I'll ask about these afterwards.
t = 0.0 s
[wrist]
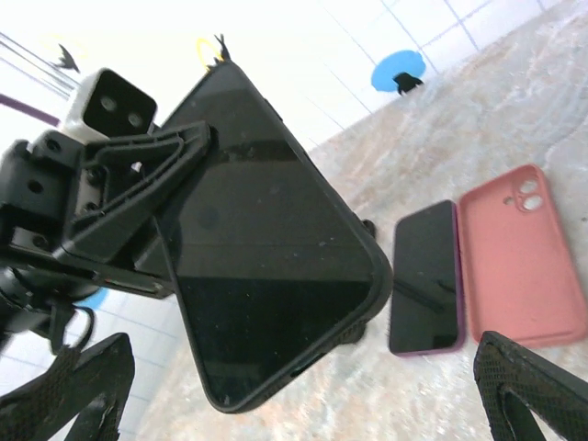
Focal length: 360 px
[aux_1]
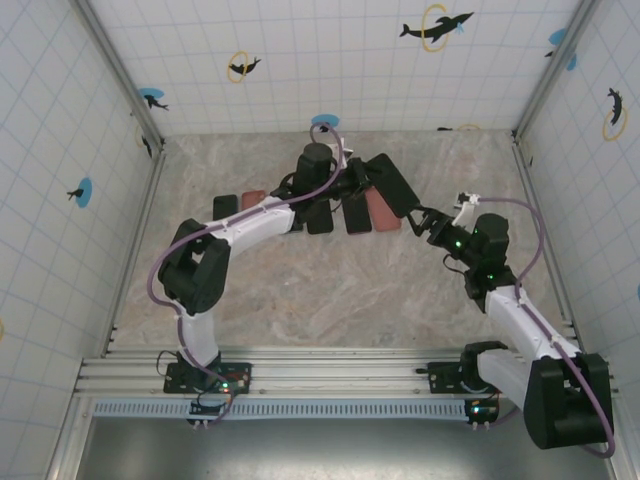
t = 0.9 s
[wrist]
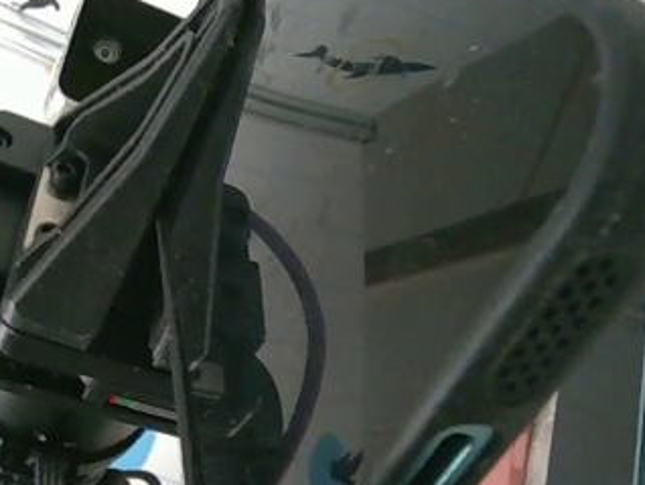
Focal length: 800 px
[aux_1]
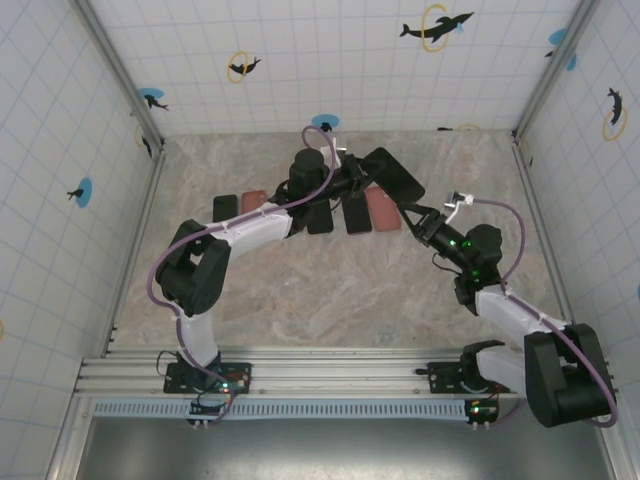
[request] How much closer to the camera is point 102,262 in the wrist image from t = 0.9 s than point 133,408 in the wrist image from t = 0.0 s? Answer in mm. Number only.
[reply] 583
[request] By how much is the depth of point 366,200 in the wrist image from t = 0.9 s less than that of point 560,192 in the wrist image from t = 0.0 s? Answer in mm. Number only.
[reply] 191
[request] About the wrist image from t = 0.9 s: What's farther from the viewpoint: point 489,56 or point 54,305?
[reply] point 54,305
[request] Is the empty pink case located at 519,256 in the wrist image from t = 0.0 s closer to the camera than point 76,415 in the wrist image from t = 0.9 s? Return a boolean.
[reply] false
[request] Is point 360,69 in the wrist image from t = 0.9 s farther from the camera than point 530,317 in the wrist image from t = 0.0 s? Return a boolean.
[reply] false
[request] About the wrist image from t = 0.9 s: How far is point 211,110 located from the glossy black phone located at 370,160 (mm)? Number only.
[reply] 70
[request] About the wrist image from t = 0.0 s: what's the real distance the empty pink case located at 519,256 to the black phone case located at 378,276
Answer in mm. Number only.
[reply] 232
